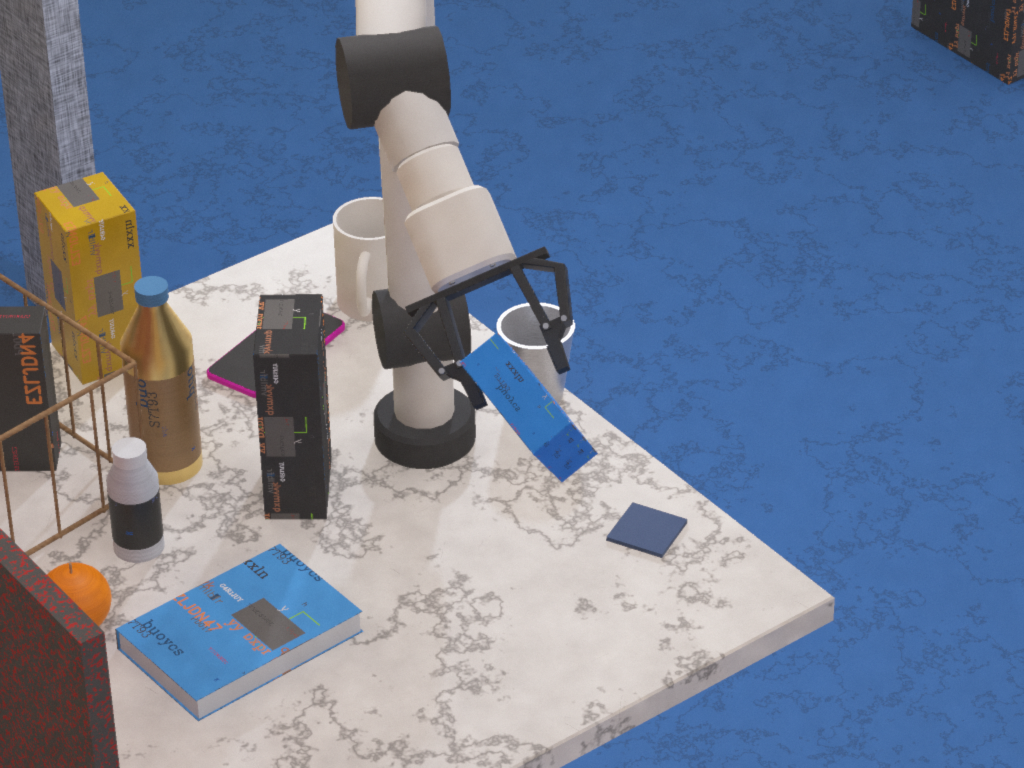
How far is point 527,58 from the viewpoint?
5.132 metres

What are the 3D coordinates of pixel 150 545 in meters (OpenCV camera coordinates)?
(-0.322, 0.144, 2.976)

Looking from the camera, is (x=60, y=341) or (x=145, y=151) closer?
(x=60, y=341)

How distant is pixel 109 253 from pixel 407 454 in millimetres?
341

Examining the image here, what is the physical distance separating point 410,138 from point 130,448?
1.656 feet

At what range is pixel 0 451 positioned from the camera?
290.5cm

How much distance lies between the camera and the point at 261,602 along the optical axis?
2902 mm

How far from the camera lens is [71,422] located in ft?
10.227

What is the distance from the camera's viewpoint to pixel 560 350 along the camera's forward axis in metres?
2.552

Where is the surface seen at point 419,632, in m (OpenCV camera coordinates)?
(-0.080, 0.216, 2.905)

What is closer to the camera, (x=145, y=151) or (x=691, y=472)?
(x=691, y=472)

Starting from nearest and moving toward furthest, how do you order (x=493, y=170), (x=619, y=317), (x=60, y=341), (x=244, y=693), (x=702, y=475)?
(x=244, y=693)
(x=60, y=341)
(x=702, y=475)
(x=619, y=317)
(x=493, y=170)

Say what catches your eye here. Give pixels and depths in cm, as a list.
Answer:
- bottle [134,503]: 294.2 cm

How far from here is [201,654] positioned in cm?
284.9

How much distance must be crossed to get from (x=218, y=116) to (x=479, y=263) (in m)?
2.513

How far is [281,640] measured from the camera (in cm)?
286.2

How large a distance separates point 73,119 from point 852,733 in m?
1.300

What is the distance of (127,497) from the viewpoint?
9.639 ft
